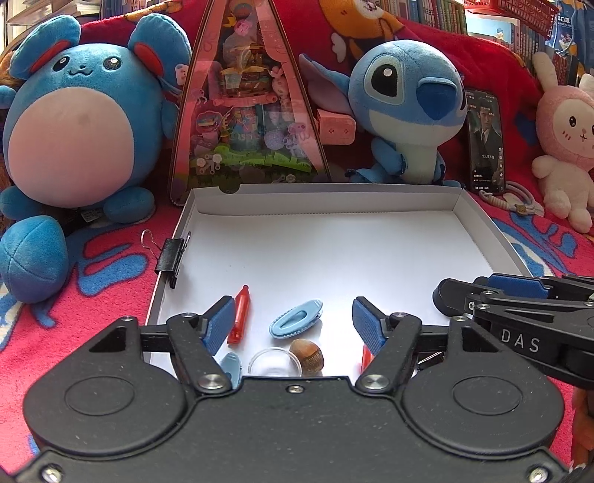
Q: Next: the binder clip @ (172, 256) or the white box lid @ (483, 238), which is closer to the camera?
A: The nearer one is the binder clip.
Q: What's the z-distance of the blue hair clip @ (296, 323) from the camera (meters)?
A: 0.172 meters.
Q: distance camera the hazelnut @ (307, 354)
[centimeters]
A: It's about 15.3 centimeters away.
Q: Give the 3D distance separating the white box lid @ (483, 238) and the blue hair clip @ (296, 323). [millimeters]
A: 220 millimeters
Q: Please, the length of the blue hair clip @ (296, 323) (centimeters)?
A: 3.8 centimeters or so.
